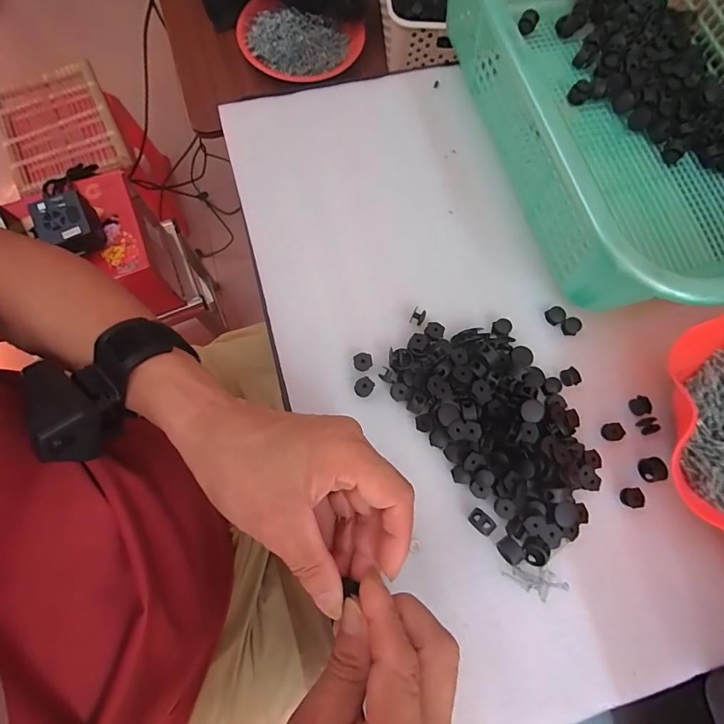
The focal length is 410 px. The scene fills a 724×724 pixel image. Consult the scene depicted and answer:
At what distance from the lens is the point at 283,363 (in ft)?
1.00

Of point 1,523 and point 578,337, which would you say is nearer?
point 1,523

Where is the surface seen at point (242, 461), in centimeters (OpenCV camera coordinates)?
(-6.0, 5.0, 20.7)

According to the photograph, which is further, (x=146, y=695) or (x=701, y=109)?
(x=701, y=109)

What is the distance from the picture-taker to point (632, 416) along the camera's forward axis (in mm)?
305

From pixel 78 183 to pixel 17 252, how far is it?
1.725 ft

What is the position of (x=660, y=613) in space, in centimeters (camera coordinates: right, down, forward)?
(19.7, 16.6, 27.0)

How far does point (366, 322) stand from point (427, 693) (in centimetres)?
22.8

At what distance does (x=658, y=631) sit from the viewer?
0.27m

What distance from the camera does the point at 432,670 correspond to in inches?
7.44

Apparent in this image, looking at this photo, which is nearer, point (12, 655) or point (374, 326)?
point (12, 655)

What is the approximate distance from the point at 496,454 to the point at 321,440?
13.8cm

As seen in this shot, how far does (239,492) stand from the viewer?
0.20 metres

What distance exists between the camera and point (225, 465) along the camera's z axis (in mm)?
209

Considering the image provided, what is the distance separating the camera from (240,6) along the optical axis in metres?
0.66

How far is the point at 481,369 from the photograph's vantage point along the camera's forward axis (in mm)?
300

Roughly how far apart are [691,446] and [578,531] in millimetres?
102

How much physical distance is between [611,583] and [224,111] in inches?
18.73

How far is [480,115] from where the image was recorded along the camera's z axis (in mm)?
372

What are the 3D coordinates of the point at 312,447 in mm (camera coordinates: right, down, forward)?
(-25, 43, 206)

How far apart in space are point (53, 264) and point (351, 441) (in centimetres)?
23.6

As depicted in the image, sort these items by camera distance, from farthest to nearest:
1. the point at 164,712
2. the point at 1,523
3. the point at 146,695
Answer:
the point at 164,712, the point at 146,695, the point at 1,523

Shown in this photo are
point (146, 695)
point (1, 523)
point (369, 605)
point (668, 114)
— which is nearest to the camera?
point (369, 605)
